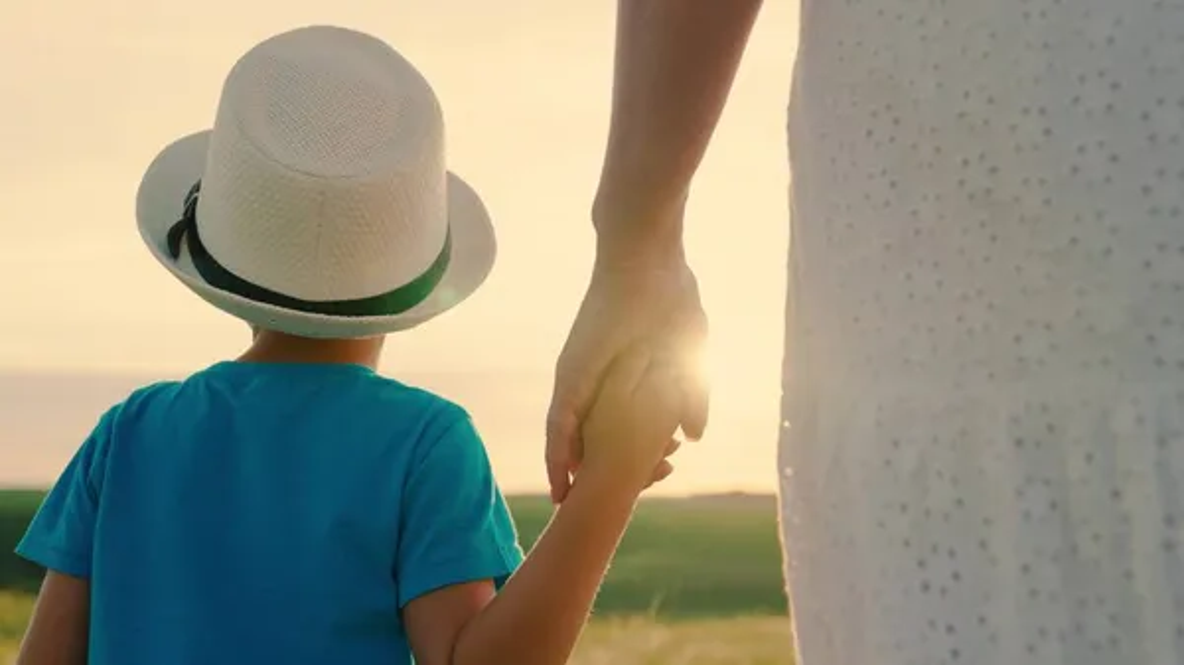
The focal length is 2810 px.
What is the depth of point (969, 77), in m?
1.363
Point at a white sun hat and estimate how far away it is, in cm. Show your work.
Pixel: (318, 196)
Edge pixels: (160, 156), (492, 235)
Apparent span = √((492 - 160)² + (235 - 156)²) = 341 px
True span ≈ 23.4 cm
Depth = focal length × true span / apparent span = 2810 × 23.4 / 341 = 192.8 cm
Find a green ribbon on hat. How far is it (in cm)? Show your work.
Pixel: (289, 302)
Edge pixels: (168, 251), (425, 298)
Apparent span = √((425 - 168)² + (298 - 251)²) = 261 px
True span ≈ 17.8 cm
Depth = focal length × true span / apparent span = 2810 × 17.8 / 261 = 191.6 cm
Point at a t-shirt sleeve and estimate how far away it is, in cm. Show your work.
Pixel: (454, 517)
Edge pixels: (446, 585), (464, 415)
Apparent span = √((464 - 446)² + (585 - 415)²) = 171 px
True span ≈ 10.9 cm
Depth = focal length × true span / apparent span = 2810 × 10.9 / 171 = 179.1 cm
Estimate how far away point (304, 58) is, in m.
1.974
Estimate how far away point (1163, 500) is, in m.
1.320
